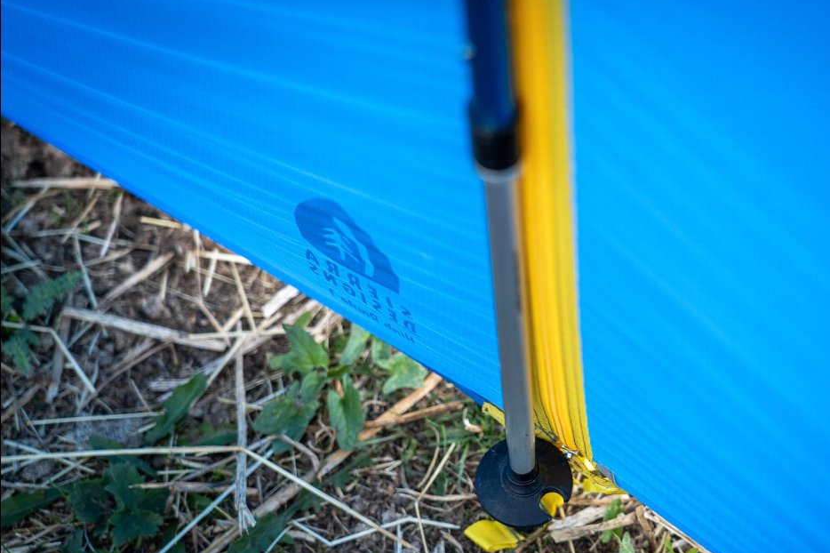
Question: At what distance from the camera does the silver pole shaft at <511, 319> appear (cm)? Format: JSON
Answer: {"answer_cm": 41.1}

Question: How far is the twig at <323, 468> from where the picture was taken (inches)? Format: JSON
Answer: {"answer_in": 24.5}

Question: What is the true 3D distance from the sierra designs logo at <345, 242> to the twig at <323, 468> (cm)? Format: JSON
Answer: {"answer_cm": 19.1}

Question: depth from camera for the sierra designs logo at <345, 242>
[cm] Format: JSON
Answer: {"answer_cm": 48.0}

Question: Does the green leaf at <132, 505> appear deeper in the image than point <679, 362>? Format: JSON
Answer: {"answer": true}

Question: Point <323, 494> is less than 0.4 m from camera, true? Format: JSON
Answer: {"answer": false}

